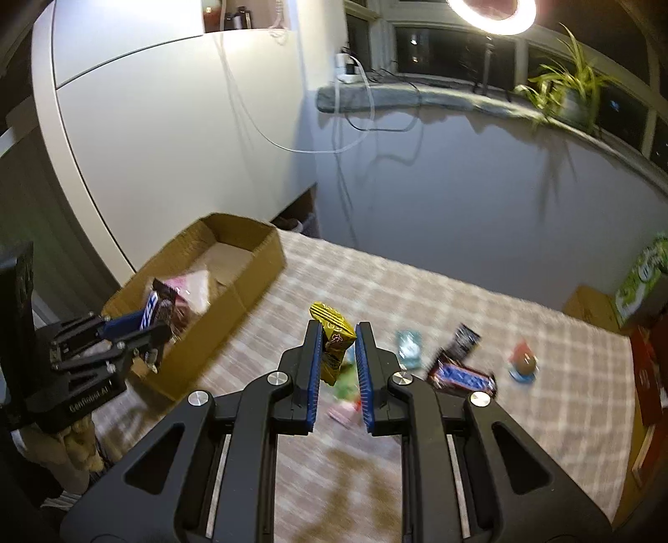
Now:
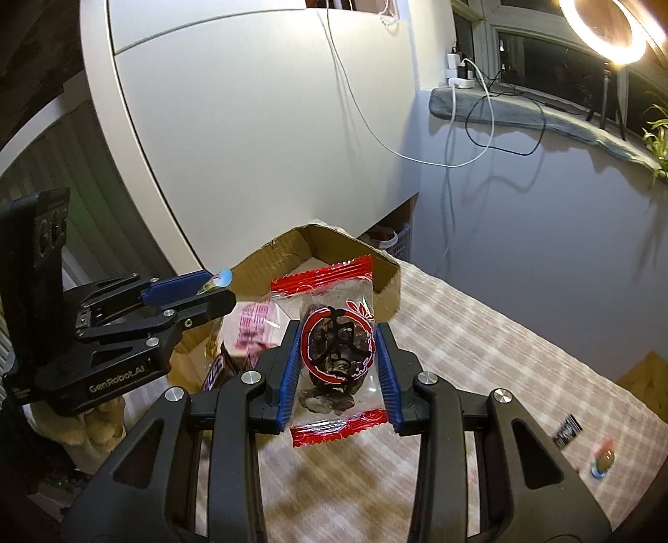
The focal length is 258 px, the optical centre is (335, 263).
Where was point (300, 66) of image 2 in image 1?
[198, 85]
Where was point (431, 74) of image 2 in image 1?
[319, 75]
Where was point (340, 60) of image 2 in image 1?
[232, 74]
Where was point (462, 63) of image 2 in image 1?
[350, 60]
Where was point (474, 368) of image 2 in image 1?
[355, 299]
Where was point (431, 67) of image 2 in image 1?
[319, 68]
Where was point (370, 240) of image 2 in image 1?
hidden
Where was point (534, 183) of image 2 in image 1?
[418, 154]
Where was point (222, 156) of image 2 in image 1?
[139, 168]
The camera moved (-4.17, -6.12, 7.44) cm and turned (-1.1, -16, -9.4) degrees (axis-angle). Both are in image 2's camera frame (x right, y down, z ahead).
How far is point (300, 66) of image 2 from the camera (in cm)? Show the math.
Match in image 1: (198, 85)
Lens distortion: too large to triangulate
Depth ≈ 32.9 cm
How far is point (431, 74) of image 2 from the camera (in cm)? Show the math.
Match in image 1: (319, 75)
Lens distortion: too large to triangulate
Depth ≈ 54.0 cm
